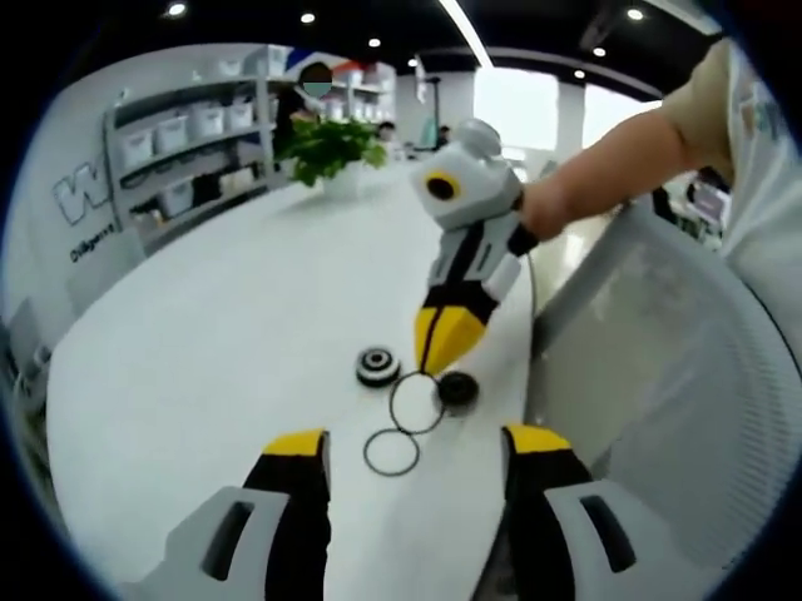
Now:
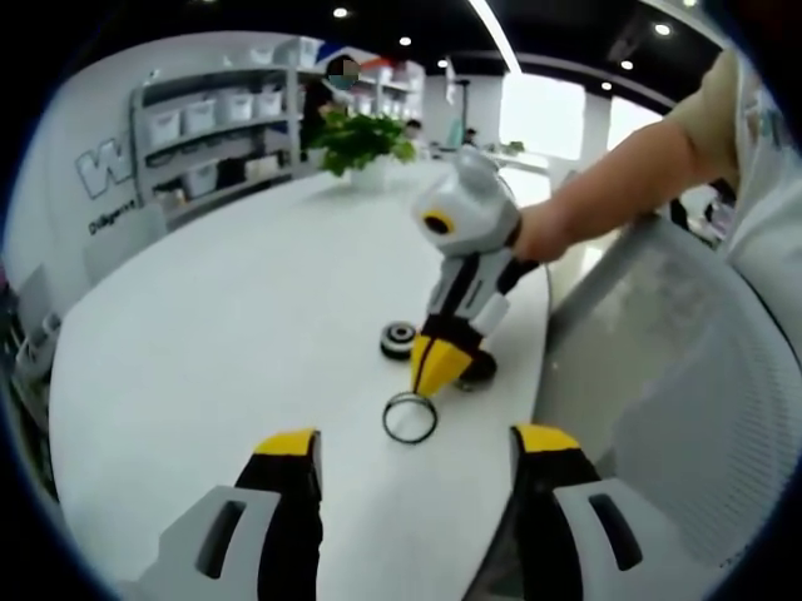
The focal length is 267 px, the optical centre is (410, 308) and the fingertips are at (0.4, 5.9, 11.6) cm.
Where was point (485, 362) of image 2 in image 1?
[466, 384]
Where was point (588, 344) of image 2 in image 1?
[576, 346]
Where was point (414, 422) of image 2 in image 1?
[398, 453]
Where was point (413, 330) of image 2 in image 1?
[389, 354]
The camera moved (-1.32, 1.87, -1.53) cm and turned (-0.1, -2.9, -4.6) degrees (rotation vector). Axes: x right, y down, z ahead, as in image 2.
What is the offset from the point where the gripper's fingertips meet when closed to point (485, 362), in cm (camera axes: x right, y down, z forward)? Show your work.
Same point in image 1: (466, 384)
Lens distortion: small
Corrected for the turn = (466, 384) rotated by (0.1, 2.9, 4.6) degrees = (474, 389)
Parallax in y = 389 - 362 = 27 px
Pixels from centre = 389 - 308 = 81 px
Depth = (focal length * move down - pixels from centre * move ahead) / parallax = (267 * 1.87 - 81 * (-1.53)) / 27 = (499.29 - (-123.93)) / 27 = 623.22 / 27 = 23.1 cm
Right of the camera: about 6.8 cm
Down from the camera: about 4.9 cm
Offset = (right, down, depth) - fingertips = (6.8, 4.9, 23.1) - (0.4, 5.9, 11.6) = (6.4, -1.0, 11.5) cm
Would closing now pinch that exact spot? no
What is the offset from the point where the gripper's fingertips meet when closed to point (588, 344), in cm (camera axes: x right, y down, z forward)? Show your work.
Same point in image 1: (576, 346)
Lens distortion: too large to triangulate
Depth by eye: about 26.7 cm
Right of the camera: about 21.3 cm
Down from the camera: about 4.4 cm
Offset = (right, down, depth) - fingertips = (21.3, 4.4, 26.7) - (0.4, 5.9, 11.6) = (20.9, -1.5, 15.1) cm
Would closing now pinch that exact spot? no
